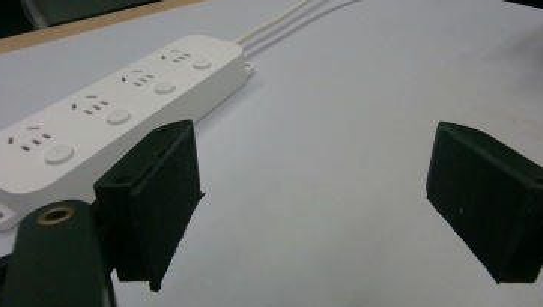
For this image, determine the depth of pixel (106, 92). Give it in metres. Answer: 0.241 m
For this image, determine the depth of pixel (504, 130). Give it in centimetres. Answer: 24.9 cm
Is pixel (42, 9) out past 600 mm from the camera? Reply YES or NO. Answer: YES
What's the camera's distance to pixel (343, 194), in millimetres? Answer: 204 mm
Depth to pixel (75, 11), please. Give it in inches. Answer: 59.8 in
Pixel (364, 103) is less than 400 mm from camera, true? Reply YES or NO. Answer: YES
